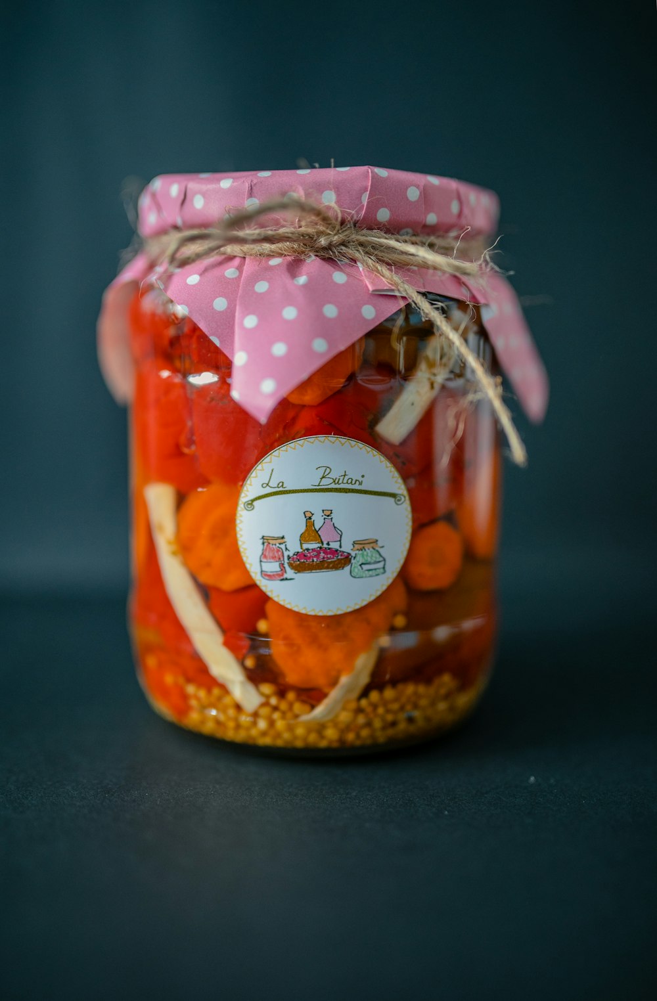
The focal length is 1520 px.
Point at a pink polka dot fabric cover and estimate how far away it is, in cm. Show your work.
Position in the image: (317, 290)
Opposite edges: (137, 257), (513, 293)
Size in pixels = sqrt((513 - 137)^2 + (293 - 257)^2) = 378 px
Actual size: about 8.7 cm
Distance = focal length * actual size / size in pixels = 1520 * 8.7 / 378 = 35.0 cm
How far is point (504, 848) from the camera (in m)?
0.335
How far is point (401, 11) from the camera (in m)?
0.495
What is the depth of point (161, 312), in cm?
37.6
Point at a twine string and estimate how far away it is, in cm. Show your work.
Position in the image: (357, 250)
Opposite edges: (150, 238), (498, 379)
Size in pixels = sqrt((498 - 150)^2 + (379 - 238)^2) = 375 px
Actual size: about 8.7 cm
Distance = focal length * actual size / size in pixels = 1520 * 8.7 / 375 = 35.3 cm
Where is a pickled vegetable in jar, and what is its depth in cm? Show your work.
Position in the image: (315, 452)
Opposite edges: (315, 171), (315, 752)
Size in pixels = 752 - 171 = 581 px
Actual size: about 13.9 cm
Distance = focal length * actual size / size in pixels = 1520 * 13.9 / 581 = 36.4 cm
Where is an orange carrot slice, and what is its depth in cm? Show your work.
Position in the image: (328, 638)
Opposite edges: (274, 660), (406, 605)
Size in pixels = sqrt((406 - 274)^2 + (660 - 605)^2) = 143 px
Actual size: about 3.4 cm
Distance = focal length * actual size / size in pixels = 1520 * 3.4 / 143 = 36.1 cm
